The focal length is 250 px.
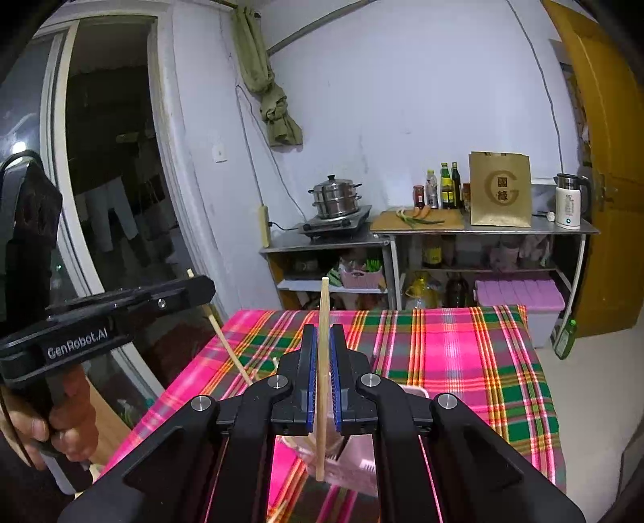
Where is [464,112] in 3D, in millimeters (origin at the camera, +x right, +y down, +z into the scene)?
(811, -890, 1009)

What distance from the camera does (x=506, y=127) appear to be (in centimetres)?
92.3

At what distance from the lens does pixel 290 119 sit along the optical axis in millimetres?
1424

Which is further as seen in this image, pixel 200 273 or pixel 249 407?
pixel 200 273

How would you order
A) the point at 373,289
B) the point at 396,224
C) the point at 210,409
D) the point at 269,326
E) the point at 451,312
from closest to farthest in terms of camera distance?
the point at 210,409
the point at 451,312
the point at 269,326
the point at 396,224
the point at 373,289

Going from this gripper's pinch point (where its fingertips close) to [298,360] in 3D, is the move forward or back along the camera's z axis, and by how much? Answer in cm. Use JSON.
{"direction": "back", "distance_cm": 3.8}

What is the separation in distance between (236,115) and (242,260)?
85.0 cm

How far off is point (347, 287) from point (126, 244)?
260.8cm

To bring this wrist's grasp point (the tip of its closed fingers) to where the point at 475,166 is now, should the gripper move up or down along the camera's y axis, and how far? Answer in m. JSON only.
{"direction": "up", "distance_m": 0.459}

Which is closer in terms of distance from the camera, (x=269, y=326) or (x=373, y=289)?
(x=269, y=326)

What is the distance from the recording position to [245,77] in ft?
3.707

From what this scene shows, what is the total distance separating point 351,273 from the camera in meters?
1.259

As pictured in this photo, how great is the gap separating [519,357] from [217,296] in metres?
1.334

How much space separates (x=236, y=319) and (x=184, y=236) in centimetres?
78.3

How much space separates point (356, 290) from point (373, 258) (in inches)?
7.47

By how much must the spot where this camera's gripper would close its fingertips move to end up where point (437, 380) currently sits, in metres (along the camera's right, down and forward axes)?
(0.204, 0.158, 0.239)

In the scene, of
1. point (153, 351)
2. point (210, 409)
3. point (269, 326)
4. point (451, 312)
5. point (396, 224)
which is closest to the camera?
point (210, 409)

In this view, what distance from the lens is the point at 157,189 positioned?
2.360 metres

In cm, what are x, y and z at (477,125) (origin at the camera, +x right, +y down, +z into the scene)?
(88.6, -81.5, 100.9)

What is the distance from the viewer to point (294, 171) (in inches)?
64.32

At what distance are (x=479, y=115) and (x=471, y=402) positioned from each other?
4.695ft

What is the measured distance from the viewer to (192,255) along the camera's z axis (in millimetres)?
1251

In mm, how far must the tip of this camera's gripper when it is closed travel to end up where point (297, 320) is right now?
528

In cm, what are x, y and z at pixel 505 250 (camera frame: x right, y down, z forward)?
(105.1, -10.8, 111.9)

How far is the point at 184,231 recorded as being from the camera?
1181 millimetres

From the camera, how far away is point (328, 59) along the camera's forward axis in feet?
3.785
